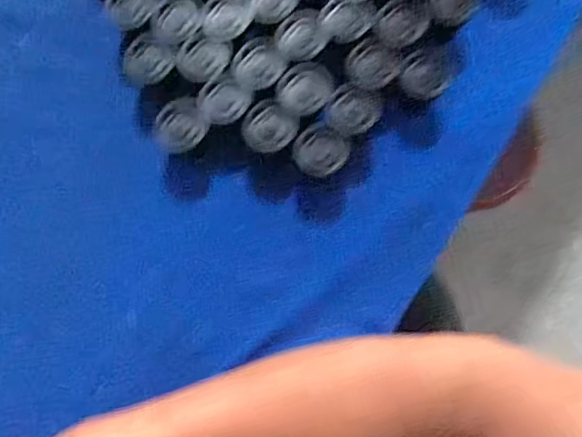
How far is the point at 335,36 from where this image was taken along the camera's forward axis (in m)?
0.343

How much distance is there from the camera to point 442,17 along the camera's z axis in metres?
0.343

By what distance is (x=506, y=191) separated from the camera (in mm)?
904

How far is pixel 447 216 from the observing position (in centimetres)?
34.9

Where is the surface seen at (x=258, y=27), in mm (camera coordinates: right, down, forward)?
(-23, -138, 341)

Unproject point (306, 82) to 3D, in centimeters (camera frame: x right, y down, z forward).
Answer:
(1.1, -9.5, 33.2)

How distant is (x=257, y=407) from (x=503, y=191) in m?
0.792

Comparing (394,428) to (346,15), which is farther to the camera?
(346,15)

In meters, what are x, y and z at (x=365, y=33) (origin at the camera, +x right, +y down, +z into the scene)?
(0.053, -0.133, 0.344)

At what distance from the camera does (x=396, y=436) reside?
25.6 centimetres

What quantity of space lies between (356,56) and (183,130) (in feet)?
0.439

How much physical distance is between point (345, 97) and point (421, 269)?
133 millimetres

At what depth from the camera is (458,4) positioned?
34.7 centimetres

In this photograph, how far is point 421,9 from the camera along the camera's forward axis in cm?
34.6

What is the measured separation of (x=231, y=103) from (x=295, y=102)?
0.045m

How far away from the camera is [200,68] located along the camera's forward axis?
0.335 meters

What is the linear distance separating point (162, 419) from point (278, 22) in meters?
0.272

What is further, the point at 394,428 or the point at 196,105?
the point at 196,105

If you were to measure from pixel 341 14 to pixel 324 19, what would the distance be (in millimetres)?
13

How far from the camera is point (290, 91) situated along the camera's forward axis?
331 mm

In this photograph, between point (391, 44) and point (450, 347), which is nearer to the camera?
point (450, 347)
